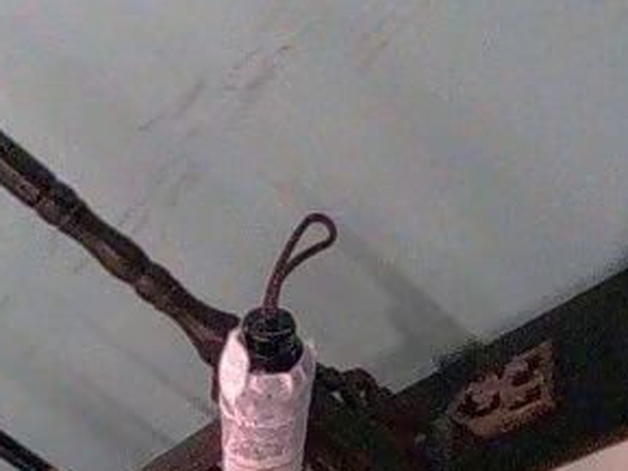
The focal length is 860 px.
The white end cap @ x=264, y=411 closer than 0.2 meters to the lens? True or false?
true
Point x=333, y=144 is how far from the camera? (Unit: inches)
14.6 inches
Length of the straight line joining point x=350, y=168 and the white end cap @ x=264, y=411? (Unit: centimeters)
24.8 centimeters
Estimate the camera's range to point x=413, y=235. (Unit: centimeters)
39.4 centimeters
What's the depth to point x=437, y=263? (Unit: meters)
0.401 meters
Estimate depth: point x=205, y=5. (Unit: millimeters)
338 millimeters
